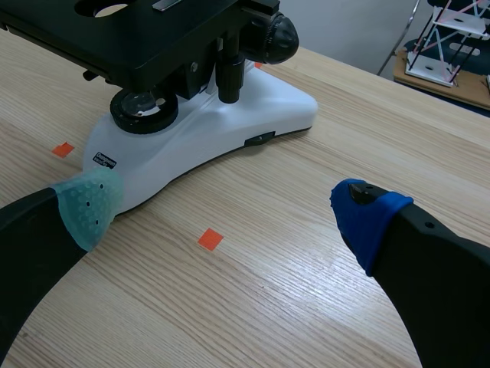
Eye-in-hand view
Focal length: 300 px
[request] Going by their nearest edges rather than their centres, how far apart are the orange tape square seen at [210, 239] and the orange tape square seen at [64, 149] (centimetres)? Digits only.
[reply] 19.5
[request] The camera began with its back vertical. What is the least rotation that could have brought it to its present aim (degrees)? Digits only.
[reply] 55
